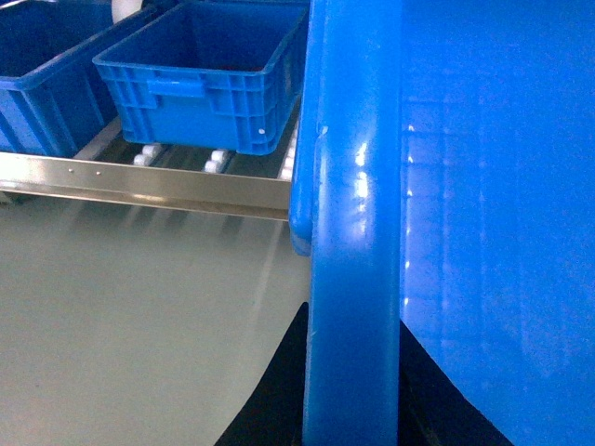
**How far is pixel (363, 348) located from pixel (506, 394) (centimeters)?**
18.1

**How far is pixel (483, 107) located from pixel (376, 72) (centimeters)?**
19.9

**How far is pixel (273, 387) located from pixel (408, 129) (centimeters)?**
20.7

